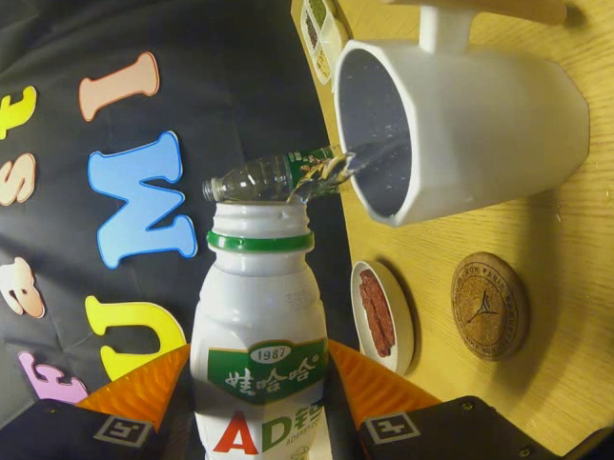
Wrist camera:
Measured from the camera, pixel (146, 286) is 742 mm away.
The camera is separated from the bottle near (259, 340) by 95 mm.
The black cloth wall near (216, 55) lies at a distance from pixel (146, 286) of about 753 mm.
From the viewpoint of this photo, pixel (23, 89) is 639 mm away.
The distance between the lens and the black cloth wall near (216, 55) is 705 mm.
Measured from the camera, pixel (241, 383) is 93 mm away.
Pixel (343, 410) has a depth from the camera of 86 mm.
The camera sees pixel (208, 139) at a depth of 731 mm.
